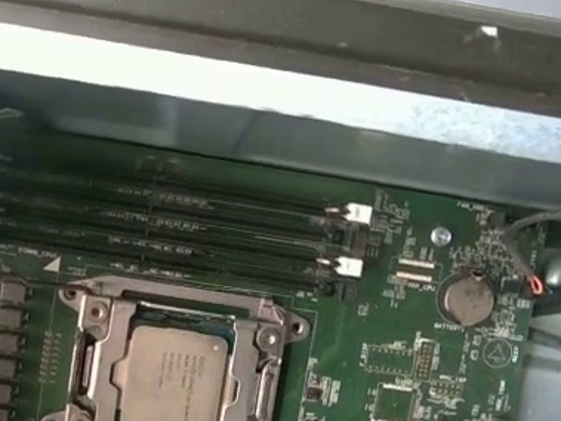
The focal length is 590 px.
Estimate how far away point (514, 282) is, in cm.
24.5
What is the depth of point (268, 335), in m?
0.239
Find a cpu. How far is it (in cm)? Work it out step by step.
Location: (175, 383)
Edges: (112, 374), (222, 390)
Apparent span = √((222 - 112)² + (390 - 374)²) = 111 px
Actual span ≈ 4.5 cm
Distance from the camera = focal length × actual span / apparent span = 590 × 4.5 / 111 = 23.9 cm
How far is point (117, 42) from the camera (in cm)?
8.9
